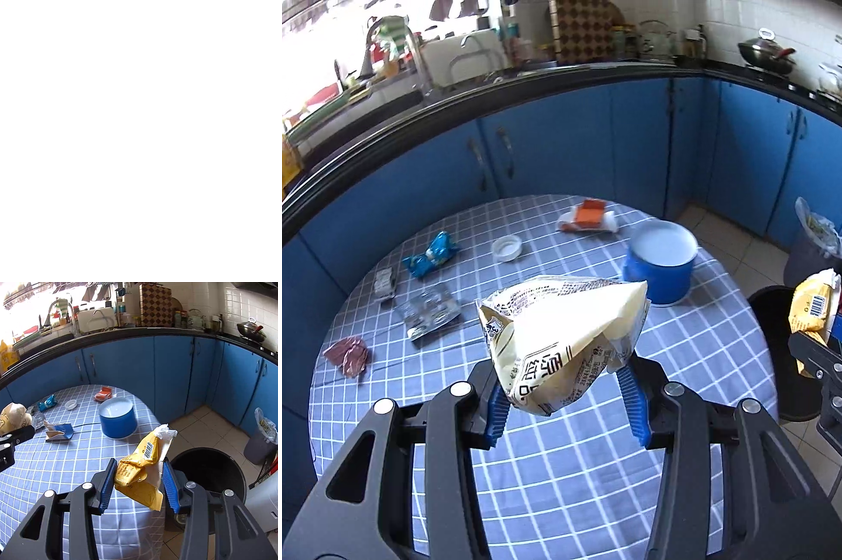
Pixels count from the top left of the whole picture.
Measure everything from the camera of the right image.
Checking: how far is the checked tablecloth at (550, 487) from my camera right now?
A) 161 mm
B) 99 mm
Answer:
A
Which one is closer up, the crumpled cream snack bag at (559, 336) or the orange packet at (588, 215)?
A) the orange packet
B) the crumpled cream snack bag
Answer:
B
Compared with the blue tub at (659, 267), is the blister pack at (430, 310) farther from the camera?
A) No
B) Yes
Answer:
B
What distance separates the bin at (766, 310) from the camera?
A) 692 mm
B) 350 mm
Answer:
B
